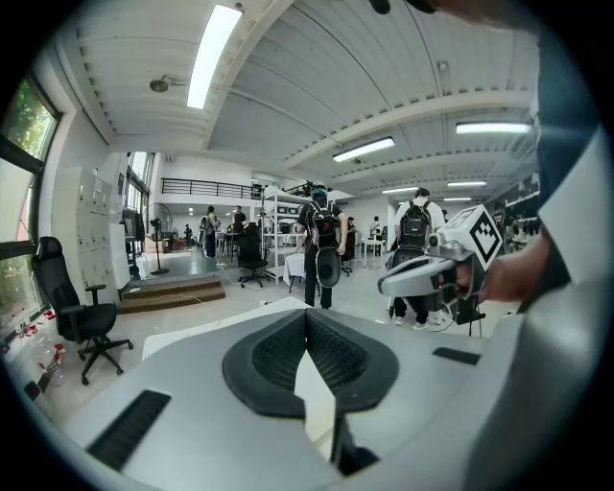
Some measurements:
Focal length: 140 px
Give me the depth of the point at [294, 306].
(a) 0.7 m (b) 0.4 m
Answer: a
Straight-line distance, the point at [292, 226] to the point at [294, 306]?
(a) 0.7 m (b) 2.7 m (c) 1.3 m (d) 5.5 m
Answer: b
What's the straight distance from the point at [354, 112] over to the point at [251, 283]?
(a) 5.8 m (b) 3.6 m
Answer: b
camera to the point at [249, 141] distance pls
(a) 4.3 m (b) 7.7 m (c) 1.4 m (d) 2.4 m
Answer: d
